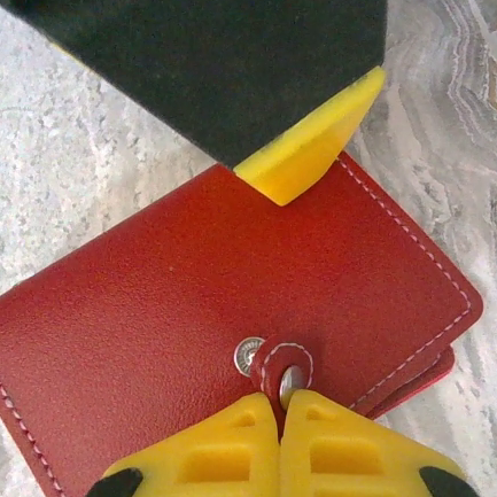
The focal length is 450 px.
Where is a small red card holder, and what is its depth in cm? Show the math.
Pixel: (101, 357)
Opposite edges: (19, 447), (415, 224)
Apparent span = sqrt((415 - 19)^2 + (447 - 224)^2) = 454 px
Physical span: about 10.8 cm
Depth = focal length * physical span / apparent span = 450 * 10.8 / 454 = 10.7 cm
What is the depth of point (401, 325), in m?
0.107
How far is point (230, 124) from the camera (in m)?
0.074
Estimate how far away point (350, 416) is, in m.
0.080
